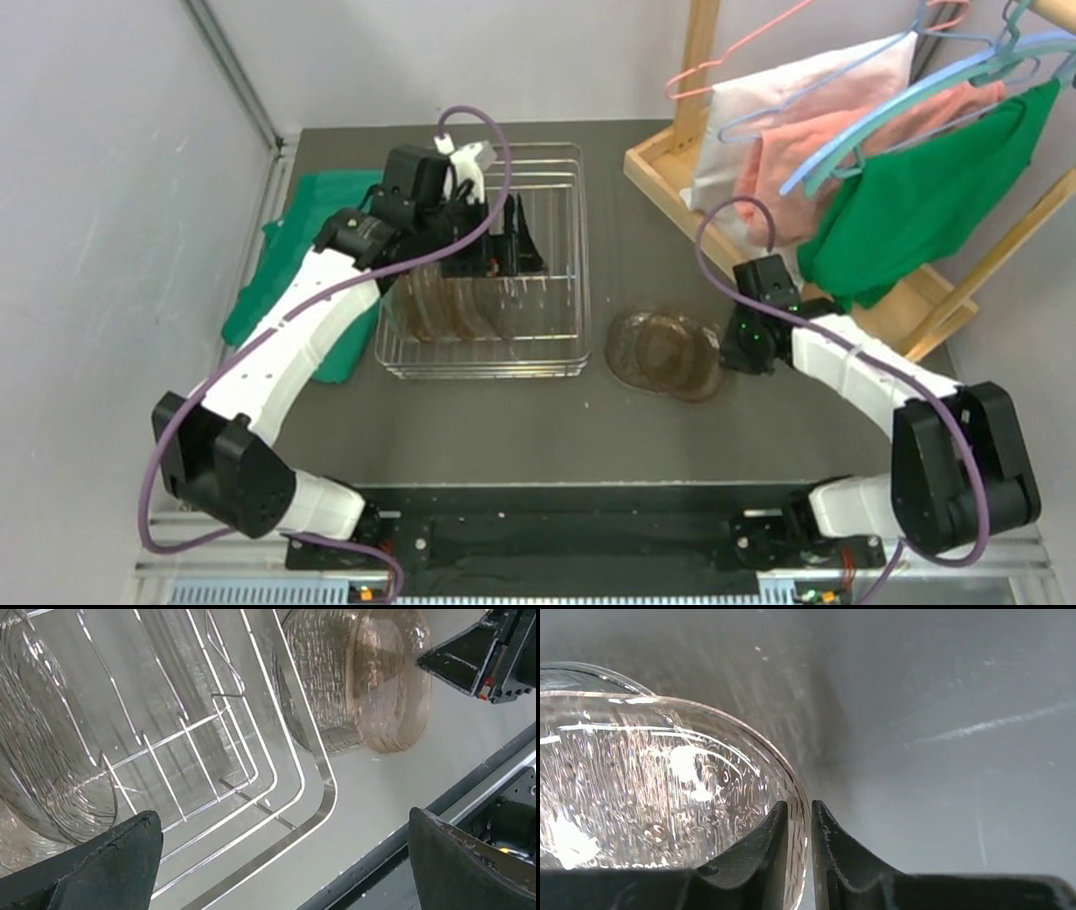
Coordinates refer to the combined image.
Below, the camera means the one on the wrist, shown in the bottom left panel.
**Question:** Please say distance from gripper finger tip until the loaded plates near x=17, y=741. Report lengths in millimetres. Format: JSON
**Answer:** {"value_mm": 232}

